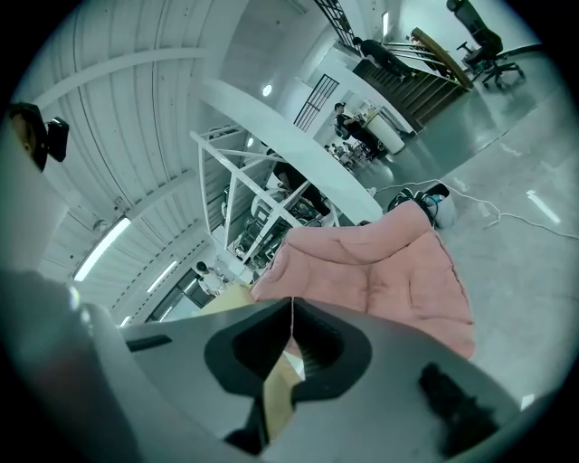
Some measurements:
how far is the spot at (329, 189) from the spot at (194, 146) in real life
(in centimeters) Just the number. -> 214.0
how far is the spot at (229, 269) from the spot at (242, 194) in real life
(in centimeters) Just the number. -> 429.5
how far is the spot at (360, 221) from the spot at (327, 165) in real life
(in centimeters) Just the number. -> 59.4
